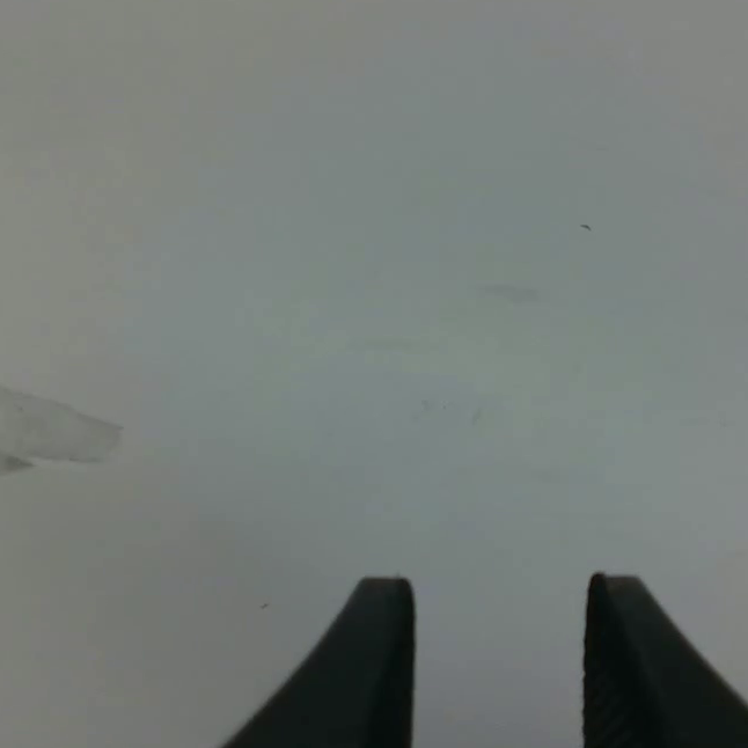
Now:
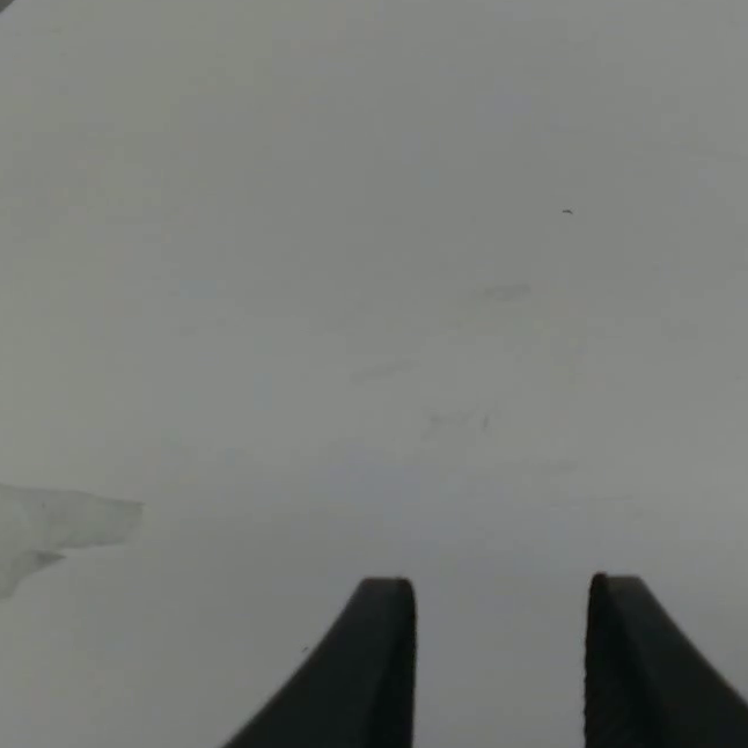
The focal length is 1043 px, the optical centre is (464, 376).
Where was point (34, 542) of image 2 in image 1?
[5, 444]
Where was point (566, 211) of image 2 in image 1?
[584, 226]
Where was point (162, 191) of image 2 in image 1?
[188, 119]
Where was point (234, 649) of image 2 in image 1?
[194, 591]
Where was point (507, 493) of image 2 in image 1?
[487, 491]
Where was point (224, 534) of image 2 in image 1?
[200, 475]
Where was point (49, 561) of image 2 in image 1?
[18, 466]
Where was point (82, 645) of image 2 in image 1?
[40, 558]
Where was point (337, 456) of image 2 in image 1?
[325, 420]
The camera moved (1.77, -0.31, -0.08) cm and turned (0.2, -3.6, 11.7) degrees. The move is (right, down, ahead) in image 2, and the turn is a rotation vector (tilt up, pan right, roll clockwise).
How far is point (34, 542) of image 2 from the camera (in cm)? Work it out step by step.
In image 1: (5, 444)
Lens distortion: small
With the camera's turn undone = (5, 444) rotated by (-0.2, 3.6, -11.7) degrees = (104, 529)
Disparity in x = 104 - 34 = 70 px
Pixels from centre = 104 - 464 = -360 px
Depth = (focal length * move right - pixels from centre * move ahead) / disparity = (1043 * 1.77 - (-360) * (-0.08)) / 70 = (1846.11 - 28.8) / 70 = 1817.31 / 70 = 26.0 cm
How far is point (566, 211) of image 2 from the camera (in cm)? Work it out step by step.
In image 1: (584, 226)
Lens distortion: small
With the camera's turn undone = (584, 226) rotated by (-0.2, 3.6, -11.7) degrees = (617, 200)
Disparity in x = 617 - 566 = 51 px
Pixels from centre = 617 - 464 = 153 px
Depth = (focal length * move right - pixels from centre * move ahead) / disparity = (1043 * 1.77 - 153 * (-0.08)) / 51 = (1846.11 - (-12.24)) / 51 = 1858.35 / 51 = 36.4 cm
